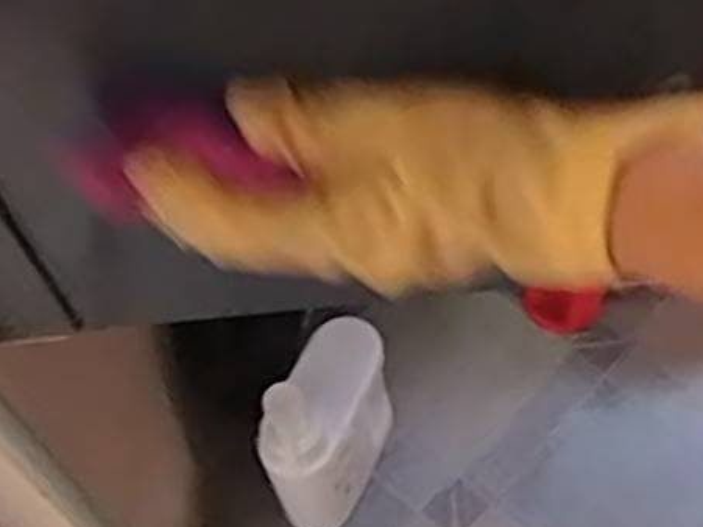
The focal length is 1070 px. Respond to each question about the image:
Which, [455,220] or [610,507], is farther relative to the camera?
[610,507]

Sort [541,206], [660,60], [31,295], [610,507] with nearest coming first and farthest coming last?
[541,206], [660,60], [31,295], [610,507]

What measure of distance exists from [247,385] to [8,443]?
1.124 ft

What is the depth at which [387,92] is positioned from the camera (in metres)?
0.362

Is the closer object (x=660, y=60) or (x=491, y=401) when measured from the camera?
(x=660, y=60)

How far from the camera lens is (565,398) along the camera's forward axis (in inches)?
38.84

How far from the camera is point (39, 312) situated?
515mm

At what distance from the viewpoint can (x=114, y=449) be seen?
0.712m

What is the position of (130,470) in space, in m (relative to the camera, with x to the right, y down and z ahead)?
(-0.153, 0.143, 0.749)

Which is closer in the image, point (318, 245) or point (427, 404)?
point (318, 245)

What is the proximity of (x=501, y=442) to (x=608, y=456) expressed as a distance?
0.100 meters

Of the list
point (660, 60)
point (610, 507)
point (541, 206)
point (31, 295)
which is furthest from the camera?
point (610, 507)

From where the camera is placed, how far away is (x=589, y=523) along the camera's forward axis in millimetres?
932

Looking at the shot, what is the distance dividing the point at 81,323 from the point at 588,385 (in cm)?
59.1

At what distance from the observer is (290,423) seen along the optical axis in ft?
2.581

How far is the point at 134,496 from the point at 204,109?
460mm

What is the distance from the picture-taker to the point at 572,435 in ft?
3.191

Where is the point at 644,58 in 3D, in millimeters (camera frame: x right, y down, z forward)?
(106, -74, 384)

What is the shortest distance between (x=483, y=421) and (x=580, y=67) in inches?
25.13

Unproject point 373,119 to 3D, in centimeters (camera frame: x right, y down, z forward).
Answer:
(0.8, -4.8, 36.0)

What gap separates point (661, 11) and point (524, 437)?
66.4 cm

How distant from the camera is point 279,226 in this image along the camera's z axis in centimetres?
37.4

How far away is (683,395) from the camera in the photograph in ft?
3.182
